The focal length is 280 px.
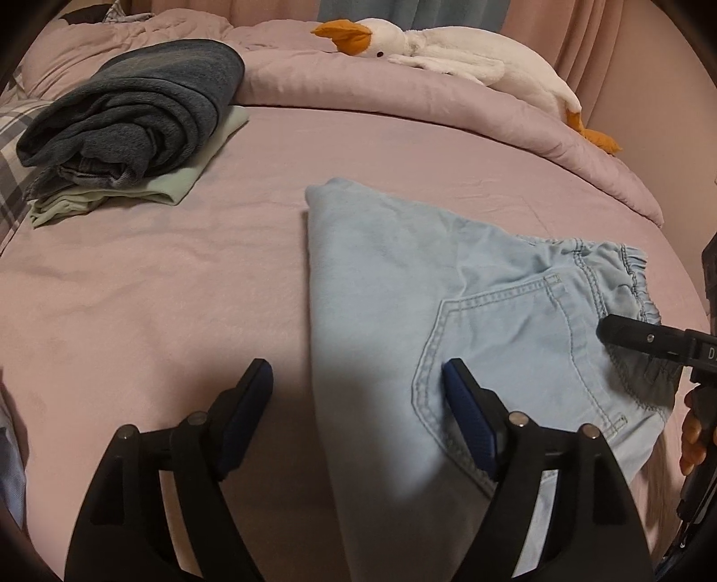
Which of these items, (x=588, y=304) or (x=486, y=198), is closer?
(x=588, y=304)

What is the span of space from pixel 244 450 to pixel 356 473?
0.130 ft

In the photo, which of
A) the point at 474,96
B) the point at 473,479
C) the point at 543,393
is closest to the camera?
the point at 473,479

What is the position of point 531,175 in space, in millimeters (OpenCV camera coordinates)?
(231, -156, 286)

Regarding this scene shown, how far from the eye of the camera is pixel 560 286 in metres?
0.128

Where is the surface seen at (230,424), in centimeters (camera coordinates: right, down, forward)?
(-3.8, 3.9, 6.8)

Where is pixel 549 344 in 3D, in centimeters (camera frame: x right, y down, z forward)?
(9.9, 2.6, 11.4)

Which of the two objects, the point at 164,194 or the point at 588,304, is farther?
the point at 164,194

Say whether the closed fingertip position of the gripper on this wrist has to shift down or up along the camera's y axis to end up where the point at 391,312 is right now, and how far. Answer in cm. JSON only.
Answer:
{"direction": "up", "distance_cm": 2.7}

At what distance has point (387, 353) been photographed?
0.334ft

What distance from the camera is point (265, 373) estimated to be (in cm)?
9.8

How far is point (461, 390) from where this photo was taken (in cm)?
8.8

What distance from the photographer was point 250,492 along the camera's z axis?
7.6 centimetres

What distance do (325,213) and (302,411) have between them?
9.5 centimetres

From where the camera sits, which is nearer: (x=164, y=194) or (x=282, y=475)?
(x=282, y=475)

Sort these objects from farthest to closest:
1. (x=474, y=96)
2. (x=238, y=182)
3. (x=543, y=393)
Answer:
(x=474, y=96), (x=238, y=182), (x=543, y=393)

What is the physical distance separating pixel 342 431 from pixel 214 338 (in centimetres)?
7.0

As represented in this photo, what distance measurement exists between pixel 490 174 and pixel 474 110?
0.142m

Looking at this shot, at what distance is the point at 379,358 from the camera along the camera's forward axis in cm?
10.1

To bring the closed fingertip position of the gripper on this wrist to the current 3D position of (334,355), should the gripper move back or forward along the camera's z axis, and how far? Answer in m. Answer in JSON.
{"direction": "back", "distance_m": 0.028}

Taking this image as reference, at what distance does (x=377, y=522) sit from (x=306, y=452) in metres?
0.038

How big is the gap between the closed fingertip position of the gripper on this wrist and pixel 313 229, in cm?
7.1

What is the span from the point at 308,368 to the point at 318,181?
14.0cm

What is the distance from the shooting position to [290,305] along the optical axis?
128 mm

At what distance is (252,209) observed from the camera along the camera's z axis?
16.4 cm

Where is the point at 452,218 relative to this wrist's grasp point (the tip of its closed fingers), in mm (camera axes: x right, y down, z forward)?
(53, -77, 13)

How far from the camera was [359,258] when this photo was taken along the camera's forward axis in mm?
122
